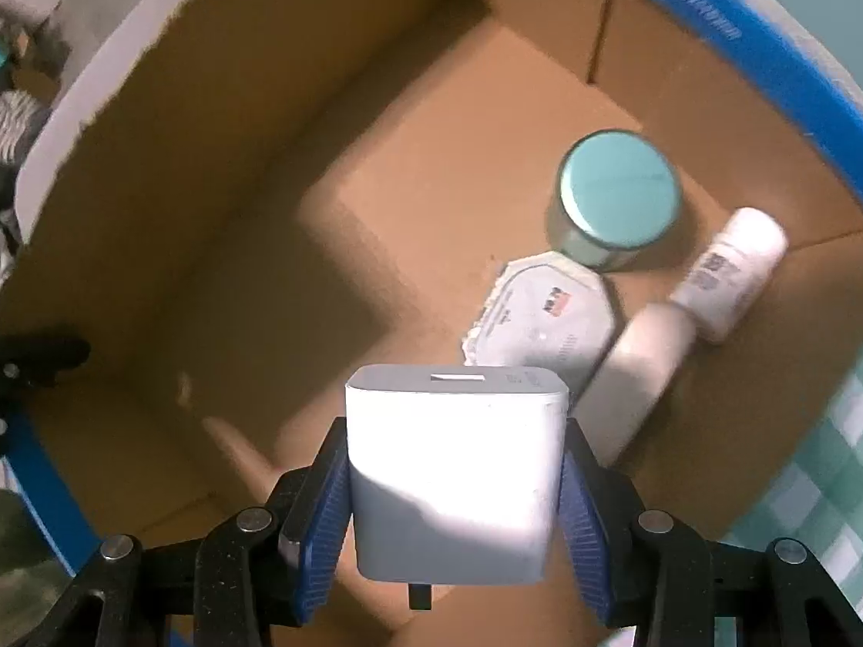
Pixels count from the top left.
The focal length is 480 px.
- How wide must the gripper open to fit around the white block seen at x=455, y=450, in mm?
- 45 millimeters
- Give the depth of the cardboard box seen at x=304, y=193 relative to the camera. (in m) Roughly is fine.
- 0.23 meters
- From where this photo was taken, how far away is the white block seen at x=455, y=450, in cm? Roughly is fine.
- 10 centimeters
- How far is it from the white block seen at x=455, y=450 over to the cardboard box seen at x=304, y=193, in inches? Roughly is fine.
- 7 inches
